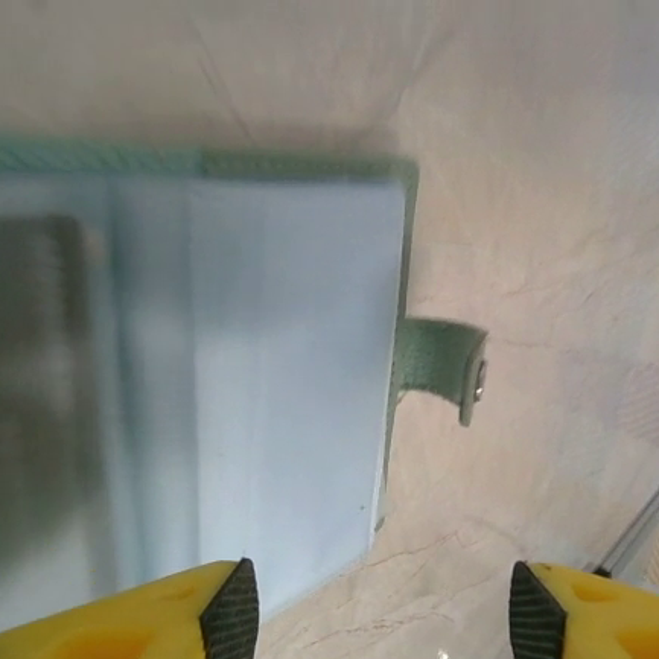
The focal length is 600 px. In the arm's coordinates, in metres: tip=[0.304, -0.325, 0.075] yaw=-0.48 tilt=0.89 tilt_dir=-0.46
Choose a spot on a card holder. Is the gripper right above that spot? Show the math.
Card holder: pixel (267, 350)
Where the gripper would land: (204, 484)
Gap right in the image ≈ 0.018 m
Gap up in the image ≈ 0.023 m
Image right, in the arm's axes = (cos(yaw), sin(yaw)) = (cos(-0.48), sin(-0.48)) = (0.887, -0.462)
Image up, in the arm's axes = (-sin(yaw), cos(yaw)) = (0.462, 0.887)
Move = gap right * image right + gap up * image up = 0.018 * (0.887, -0.462) + 0.023 * (0.462, 0.887) = (0.027, 0.012) m
Goal = tip + move = (0.304, -0.325) + (0.027, 0.012) = (0.331, -0.313) m
Length of the move = sqrt(0.027^2 + 0.012^2) = 0.030 m
Lined up (within 0.02 m)? 0.030 >= 0.02, so no
